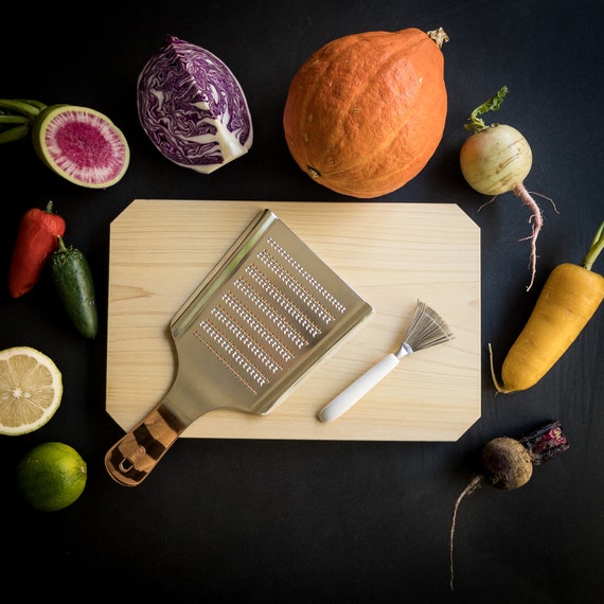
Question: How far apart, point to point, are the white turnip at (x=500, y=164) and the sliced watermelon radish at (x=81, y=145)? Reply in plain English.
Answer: Taking depth into account, the white turnip at (x=500, y=164) and the sliced watermelon radish at (x=81, y=145) are 334 millimeters apart.

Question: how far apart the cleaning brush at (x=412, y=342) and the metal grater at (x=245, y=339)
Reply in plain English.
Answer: distance from the cleaning brush at (x=412, y=342) to the metal grater at (x=245, y=339) is roughly 134 millimeters

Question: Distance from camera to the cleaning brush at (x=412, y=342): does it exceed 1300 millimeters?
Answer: No.

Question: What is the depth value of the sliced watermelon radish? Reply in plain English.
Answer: Seen from the camera, the sliced watermelon radish lies at a depth of 691 millimeters.

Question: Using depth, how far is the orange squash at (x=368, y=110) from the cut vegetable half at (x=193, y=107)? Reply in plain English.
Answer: The distance from the orange squash at (x=368, y=110) to the cut vegetable half at (x=193, y=107) is 135 millimeters.

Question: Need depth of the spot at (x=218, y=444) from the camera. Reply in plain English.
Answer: From the lens, the spot at (x=218, y=444) is about 721 millimeters away.

